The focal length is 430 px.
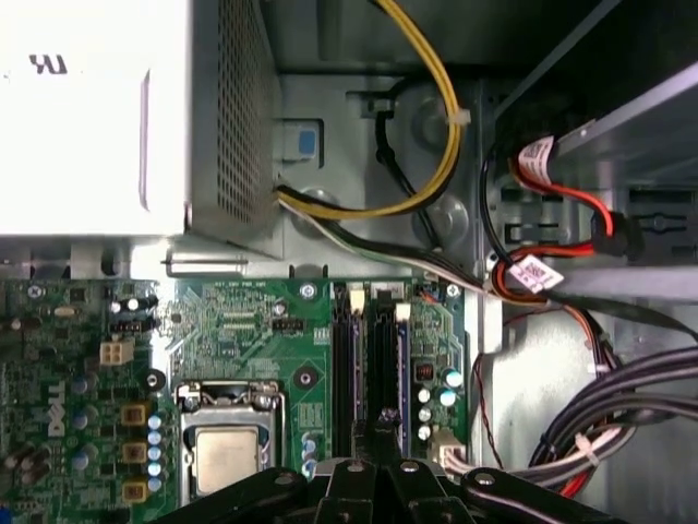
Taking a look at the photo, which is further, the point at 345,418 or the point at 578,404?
the point at 345,418

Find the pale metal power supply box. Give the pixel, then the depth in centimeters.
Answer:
(87,110), 7.3 centimeters

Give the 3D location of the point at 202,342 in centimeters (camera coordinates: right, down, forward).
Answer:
(-7.2, 3.7, 21.4)

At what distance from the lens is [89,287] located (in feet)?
0.693

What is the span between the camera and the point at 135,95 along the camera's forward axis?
7.4 cm

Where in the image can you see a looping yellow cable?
(453, 140)

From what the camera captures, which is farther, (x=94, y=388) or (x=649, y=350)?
(x=94, y=388)

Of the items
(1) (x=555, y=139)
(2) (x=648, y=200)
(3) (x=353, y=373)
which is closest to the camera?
(1) (x=555, y=139)

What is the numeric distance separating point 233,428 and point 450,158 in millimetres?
158

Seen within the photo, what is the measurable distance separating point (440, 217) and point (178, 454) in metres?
0.178

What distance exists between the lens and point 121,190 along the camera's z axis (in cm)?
7.4

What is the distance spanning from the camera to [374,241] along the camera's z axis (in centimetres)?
21.7

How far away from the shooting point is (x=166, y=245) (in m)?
0.095

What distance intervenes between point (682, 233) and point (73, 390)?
321 millimetres

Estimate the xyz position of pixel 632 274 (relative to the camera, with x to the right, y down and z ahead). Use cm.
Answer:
(7.6, 0.2, 11.5)

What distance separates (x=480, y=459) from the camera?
8.91 inches

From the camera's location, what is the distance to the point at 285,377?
21.6 centimetres

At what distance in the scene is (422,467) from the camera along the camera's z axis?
4.20 inches

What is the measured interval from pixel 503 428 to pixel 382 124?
0.581 ft
